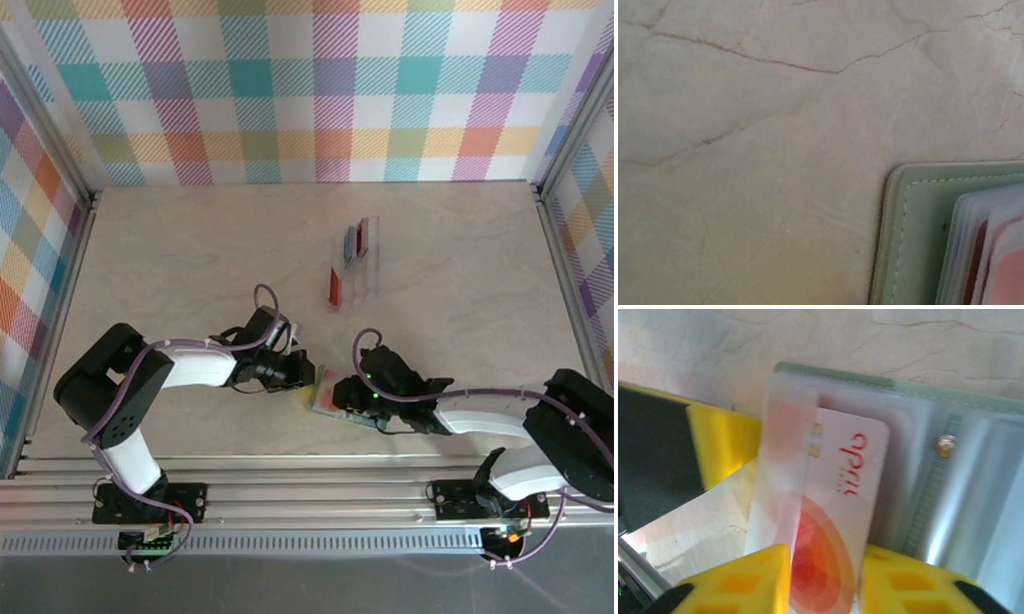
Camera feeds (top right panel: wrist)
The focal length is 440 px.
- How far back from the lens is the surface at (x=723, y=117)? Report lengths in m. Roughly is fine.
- 0.07 m
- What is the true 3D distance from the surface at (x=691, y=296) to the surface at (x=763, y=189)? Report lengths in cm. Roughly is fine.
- 2 cm
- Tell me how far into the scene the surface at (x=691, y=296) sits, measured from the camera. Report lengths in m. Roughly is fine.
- 0.07 m
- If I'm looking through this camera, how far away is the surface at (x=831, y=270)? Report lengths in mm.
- 84 mm
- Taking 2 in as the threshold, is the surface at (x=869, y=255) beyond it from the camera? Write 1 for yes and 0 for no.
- 1
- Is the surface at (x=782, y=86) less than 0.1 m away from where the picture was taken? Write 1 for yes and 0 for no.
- 1
